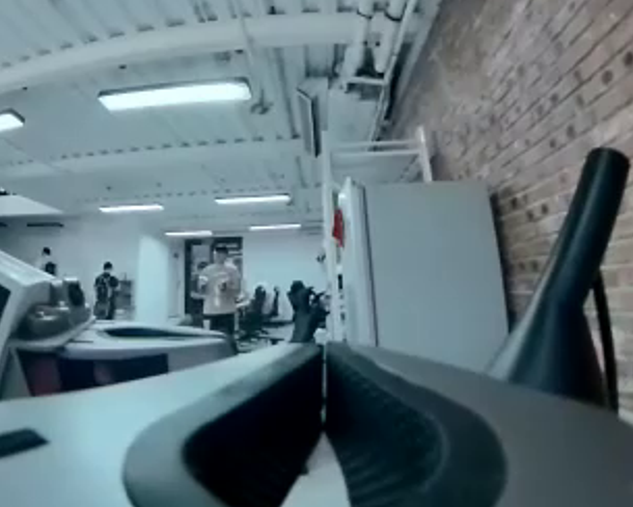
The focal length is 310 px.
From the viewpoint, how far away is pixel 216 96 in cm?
191.1

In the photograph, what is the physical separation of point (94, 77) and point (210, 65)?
1047 millimetres

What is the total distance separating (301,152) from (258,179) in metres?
0.890

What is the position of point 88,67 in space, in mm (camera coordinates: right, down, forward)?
(-1665, -1231, 1692)

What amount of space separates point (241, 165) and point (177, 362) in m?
3.802

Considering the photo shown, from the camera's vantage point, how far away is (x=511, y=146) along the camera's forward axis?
0.962 metres

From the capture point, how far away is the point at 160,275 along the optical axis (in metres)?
4.840

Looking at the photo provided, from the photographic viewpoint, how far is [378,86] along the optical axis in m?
1.947

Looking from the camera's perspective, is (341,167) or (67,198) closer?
(341,167)

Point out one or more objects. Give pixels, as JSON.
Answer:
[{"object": "lamp", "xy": [575, 296]}]

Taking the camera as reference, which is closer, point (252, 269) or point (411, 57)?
point (411, 57)

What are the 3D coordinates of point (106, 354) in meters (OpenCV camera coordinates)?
(-0.117, 0.061, 0.161)

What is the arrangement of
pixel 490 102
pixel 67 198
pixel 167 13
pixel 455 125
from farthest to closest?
pixel 67 198
pixel 167 13
pixel 455 125
pixel 490 102

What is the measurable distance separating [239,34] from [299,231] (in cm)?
337.2

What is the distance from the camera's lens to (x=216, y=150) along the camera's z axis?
339.4 centimetres

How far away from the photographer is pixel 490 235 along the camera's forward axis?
3.484 ft

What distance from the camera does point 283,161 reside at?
3748mm

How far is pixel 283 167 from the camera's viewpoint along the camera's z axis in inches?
149.61
